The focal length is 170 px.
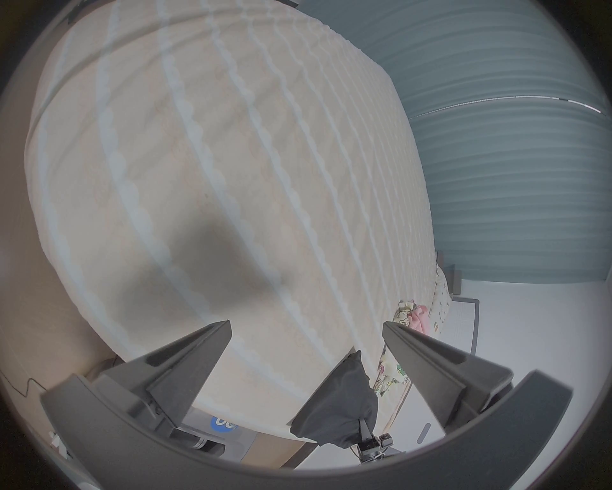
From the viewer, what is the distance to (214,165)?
5.34 inches

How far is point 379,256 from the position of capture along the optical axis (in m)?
0.364

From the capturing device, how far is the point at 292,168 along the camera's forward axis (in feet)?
0.648

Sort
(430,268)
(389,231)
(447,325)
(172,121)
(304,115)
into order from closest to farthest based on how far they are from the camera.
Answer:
(172,121), (304,115), (389,231), (430,268), (447,325)

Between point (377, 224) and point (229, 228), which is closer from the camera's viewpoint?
point (229, 228)

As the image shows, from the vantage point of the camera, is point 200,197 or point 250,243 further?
point 250,243

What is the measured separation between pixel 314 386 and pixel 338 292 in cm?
16.8

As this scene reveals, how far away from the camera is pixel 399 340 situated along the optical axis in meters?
0.069

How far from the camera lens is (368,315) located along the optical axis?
1.116 ft

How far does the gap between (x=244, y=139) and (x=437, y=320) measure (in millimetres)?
1400

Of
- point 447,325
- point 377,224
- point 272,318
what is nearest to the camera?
point 272,318

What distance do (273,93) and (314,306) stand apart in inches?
11.79

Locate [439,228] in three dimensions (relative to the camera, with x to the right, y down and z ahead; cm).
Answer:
(131.3, -15.8, 133.2)

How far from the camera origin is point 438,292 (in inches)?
41.48

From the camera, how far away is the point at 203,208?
0.132m

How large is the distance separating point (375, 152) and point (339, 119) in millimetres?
151

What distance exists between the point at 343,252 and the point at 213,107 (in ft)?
0.864

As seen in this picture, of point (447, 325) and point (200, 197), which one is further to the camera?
point (447, 325)

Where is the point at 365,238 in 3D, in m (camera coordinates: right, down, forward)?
(0.121, -0.013, 0.318)

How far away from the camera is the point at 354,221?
29.0 centimetres

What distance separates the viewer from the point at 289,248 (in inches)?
7.71

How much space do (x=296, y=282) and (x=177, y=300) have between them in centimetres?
13.1

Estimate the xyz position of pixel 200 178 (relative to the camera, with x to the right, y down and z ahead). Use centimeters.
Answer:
(-9.4, -6.0, 12.8)
